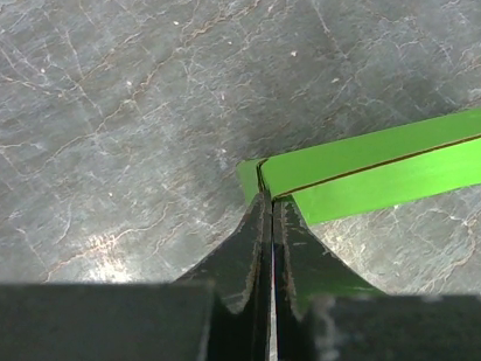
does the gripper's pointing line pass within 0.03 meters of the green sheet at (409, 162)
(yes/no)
no
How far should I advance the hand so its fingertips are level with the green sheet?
In the gripper's forward direction, the gap from the tips to the green sheet measures 0.012 meters.
